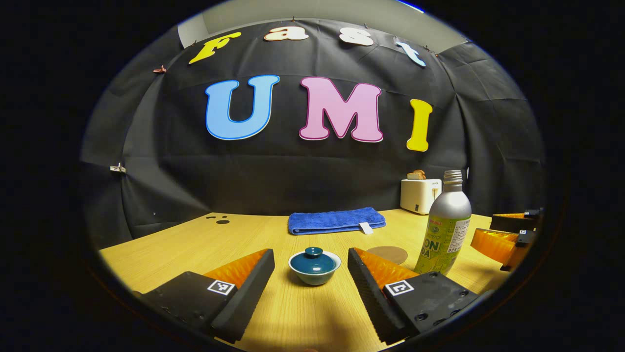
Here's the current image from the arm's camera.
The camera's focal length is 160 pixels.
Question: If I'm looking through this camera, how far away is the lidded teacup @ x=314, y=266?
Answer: 186 mm

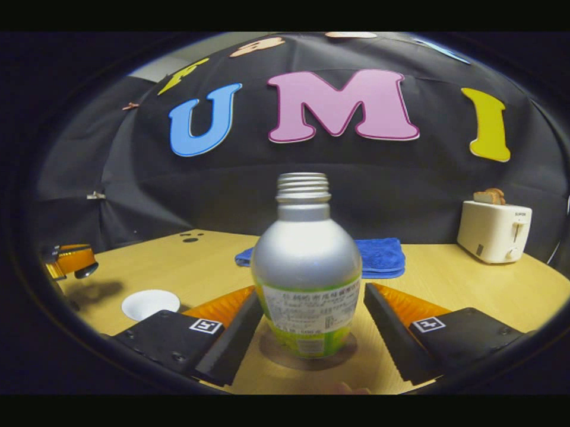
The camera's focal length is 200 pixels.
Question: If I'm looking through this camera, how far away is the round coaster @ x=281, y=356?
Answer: 140 mm

